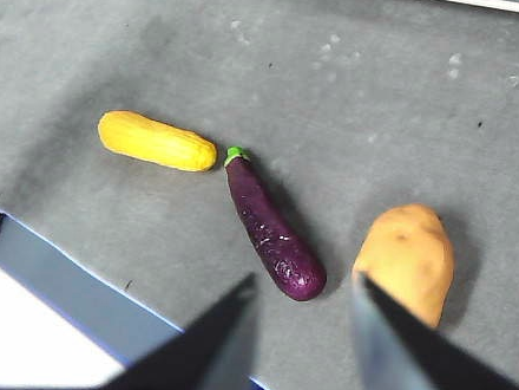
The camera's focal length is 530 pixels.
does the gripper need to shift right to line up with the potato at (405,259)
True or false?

true

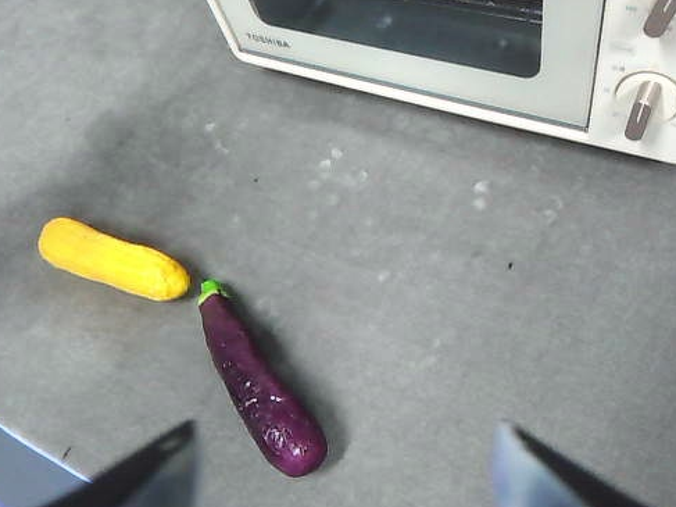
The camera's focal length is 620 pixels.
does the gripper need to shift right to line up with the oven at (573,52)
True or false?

true

